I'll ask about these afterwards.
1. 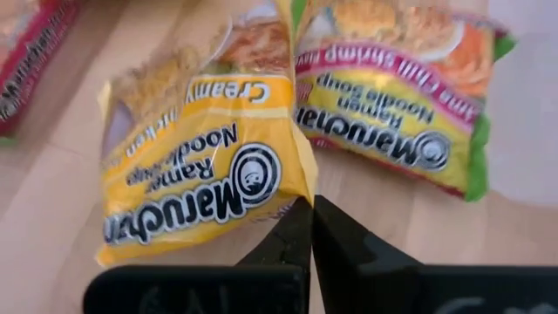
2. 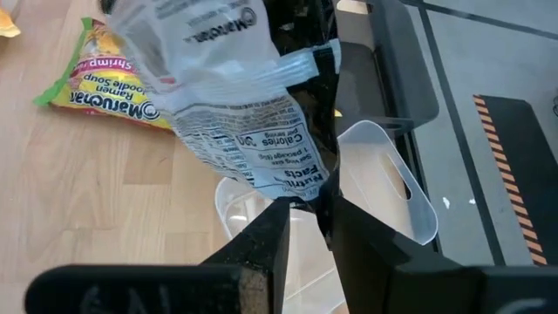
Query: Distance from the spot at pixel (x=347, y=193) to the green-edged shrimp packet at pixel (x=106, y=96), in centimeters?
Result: 29 cm.
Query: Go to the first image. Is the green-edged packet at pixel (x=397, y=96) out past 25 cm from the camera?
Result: No.
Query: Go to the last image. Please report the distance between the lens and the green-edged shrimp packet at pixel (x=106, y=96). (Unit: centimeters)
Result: 29 cm.
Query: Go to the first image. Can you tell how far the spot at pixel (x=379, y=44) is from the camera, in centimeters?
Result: 17 cm.
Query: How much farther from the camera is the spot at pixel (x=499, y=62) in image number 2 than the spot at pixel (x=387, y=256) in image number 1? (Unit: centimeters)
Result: 194 cm.
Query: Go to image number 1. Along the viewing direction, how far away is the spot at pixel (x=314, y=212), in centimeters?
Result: 9 cm.
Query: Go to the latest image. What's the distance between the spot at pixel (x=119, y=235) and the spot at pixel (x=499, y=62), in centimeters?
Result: 257 cm.
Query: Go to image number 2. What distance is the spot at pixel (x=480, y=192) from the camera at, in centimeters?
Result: 149 cm.
